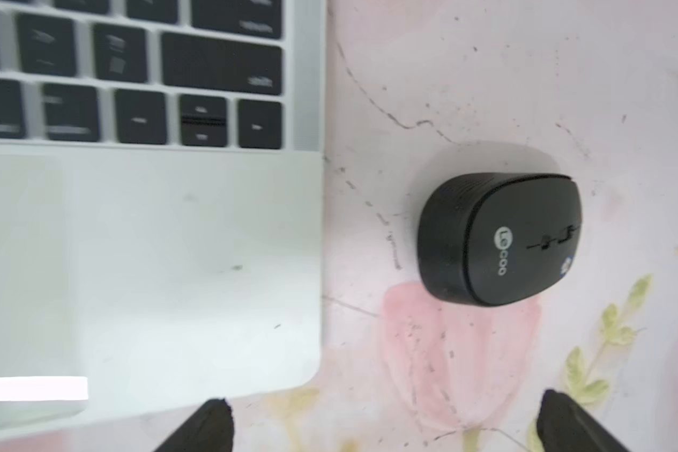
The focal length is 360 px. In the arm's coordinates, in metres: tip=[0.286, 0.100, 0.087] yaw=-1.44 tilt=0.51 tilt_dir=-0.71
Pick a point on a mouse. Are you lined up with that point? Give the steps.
Mouse: pixel (500, 237)
Going straight down, the gripper lands at: (324, 312)
Error right in the image ~ 0.075 m
Error up in the image ~ 0.031 m
Image right, in the arm's axes = (cos(yaw), sin(yaw)) = (cos(-1.44), sin(-1.44)) = (0.130, -0.991)
Image up, in the arm's axes = (-sin(yaw), cos(yaw)) = (0.991, 0.130)
Move = error right * image right + error up * image up = 0.075 * (0.130, -0.991) + 0.031 * (0.991, 0.130) = (0.040, -0.070) m
Goal = tip + move = (0.286, 0.100) + (0.040, -0.070) = (0.326, 0.030) m
Distance to move = sqrt(0.040**2 + (-0.070)**2) = 0.081 m
Lined up (within 0.02 m)? 0.081 >= 0.02, so no
